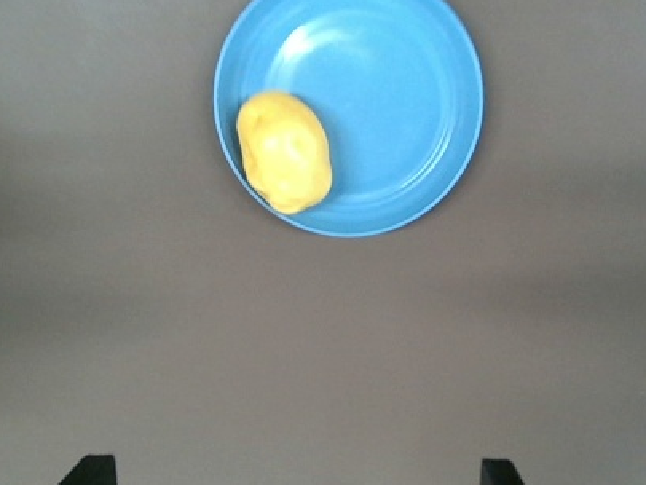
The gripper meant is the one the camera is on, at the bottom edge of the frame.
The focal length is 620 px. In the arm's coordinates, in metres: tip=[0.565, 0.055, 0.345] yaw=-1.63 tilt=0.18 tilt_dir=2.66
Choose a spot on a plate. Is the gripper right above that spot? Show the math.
Plate: at (405, 55)
Spot straight below the gripper: (359, 204)
Gap right in the picture ≈ 0.034 m
Gap up in the picture ≈ 0.113 m
Picture right, in the arm's axes = (cos(yaw), sin(yaw)) = (cos(-1.63), sin(-1.63)) = (-0.059, -0.998)
Picture up, in the arm's axes = (-sin(yaw), cos(yaw)) = (0.998, -0.059)
Move = gap right · picture right + gap up · picture up = 0.034 · (-0.059, -0.998) + 0.113 · (0.998, -0.059) = (0.111, -0.041) m
Goal = tip + move = (0.565, 0.055) + (0.111, -0.041) = (0.676, 0.014) m
Length of the move = √(0.111² + (-0.041)²) = 0.118 m
Lined up (within 0.02 m)? 0.118 ≥ 0.02, so no
